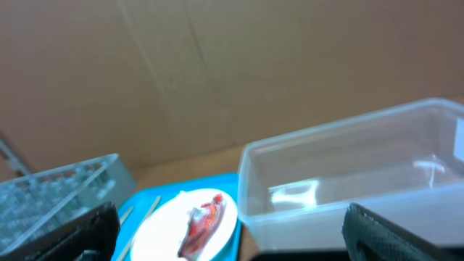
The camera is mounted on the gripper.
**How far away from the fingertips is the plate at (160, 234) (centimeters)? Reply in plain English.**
The separation between the fingertips and the plate at (160, 234) measures 39.4 centimeters.

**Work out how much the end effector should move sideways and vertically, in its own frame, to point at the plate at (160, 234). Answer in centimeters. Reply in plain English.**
The in-plane displacement from the gripper axis to the plate at (160, 234) amounts to 13.0 centimeters to the left and 28.4 centimeters down.

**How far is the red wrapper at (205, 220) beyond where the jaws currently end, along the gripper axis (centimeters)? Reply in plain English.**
The gripper's remaining advance to be level with the red wrapper at (205, 220) is 23.1 centimeters.

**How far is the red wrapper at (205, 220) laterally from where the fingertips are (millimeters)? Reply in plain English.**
The TCP must translate sideways to align with the red wrapper at (205, 220), by 44 millimeters to the left.

